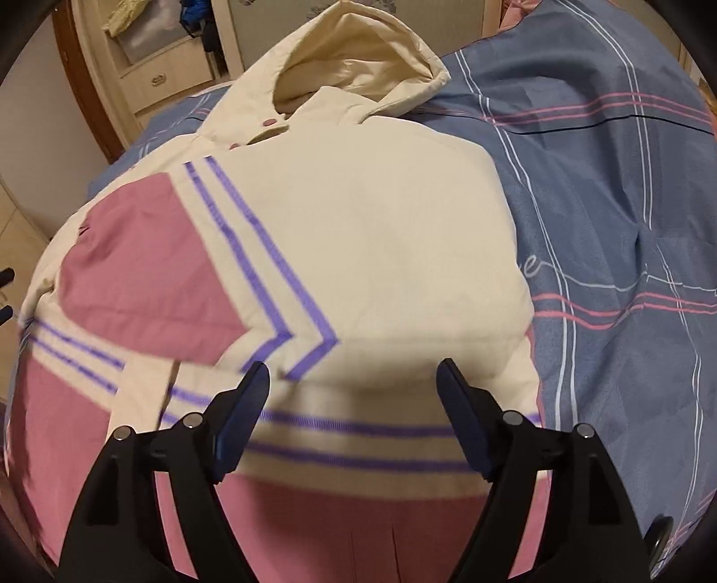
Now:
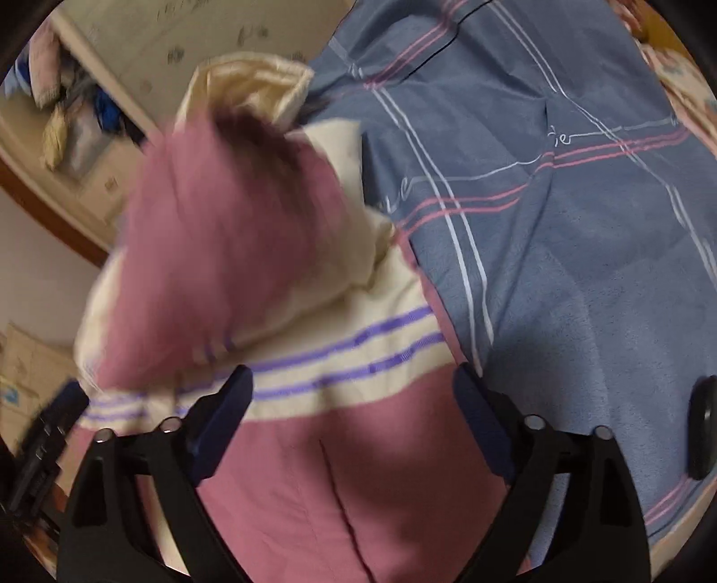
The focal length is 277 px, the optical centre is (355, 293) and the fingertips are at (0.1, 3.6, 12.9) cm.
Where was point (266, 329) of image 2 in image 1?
[356, 377]
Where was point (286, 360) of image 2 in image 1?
[364, 423]
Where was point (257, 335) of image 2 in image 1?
[335, 377]
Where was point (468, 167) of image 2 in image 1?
[577, 269]
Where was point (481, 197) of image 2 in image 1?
[584, 308]
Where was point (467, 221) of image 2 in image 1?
[575, 332]
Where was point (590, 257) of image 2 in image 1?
[638, 401]
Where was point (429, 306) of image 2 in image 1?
[539, 413]
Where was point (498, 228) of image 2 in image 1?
[591, 348]
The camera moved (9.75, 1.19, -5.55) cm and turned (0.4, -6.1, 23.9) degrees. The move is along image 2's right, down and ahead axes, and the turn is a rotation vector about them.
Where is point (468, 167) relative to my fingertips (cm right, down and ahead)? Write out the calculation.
Match in image 1: (577, 269)
Lens distortion: too large to triangulate
Depth: about 23.3 cm
Right of the camera: about 11.0 cm
Down from the camera: about -12.2 cm
From the fingertips = (right, down, depth) - fingertips = (11.0, -12.2, 23.3) - (0.1, 3.6, 12.9) = (10.9, -15.8, 10.4) cm
If I closed now, would that point be between the fingertips? no
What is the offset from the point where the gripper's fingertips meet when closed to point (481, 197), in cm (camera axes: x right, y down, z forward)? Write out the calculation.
Match in image 1: (584, 308)
Lens distortion: too large to triangulate
Depth: about 21.1 cm
Right of the camera: about 10.9 cm
Down from the camera: about -8.3 cm
From the fingertips = (right, down, depth) - fingertips = (10.9, -8.3, 21.1) - (0.1, 3.6, 12.9) = (10.8, -11.9, 8.2) cm
If I closed now, would that point be between the fingertips? no
